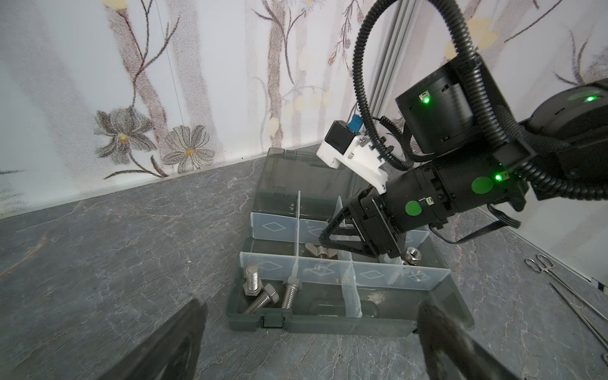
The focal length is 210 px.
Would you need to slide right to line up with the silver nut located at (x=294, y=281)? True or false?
False.
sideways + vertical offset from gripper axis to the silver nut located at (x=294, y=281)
19 mm left, 139 mm down.
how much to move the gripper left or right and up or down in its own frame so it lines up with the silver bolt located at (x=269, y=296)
49 mm left, 140 mm down.
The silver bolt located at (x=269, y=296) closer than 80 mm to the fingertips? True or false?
False.
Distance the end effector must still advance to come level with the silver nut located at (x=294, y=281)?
About 133 mm.
